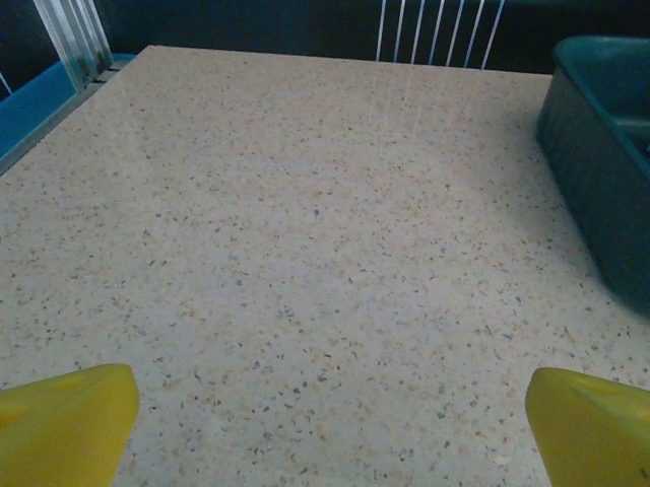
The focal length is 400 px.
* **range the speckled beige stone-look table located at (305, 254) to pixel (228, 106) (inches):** 7
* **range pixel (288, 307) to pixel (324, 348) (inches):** 1
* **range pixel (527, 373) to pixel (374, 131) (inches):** 8
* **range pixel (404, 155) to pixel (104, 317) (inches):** 9
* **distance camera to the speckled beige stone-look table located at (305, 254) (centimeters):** 23
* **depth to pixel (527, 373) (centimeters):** 18
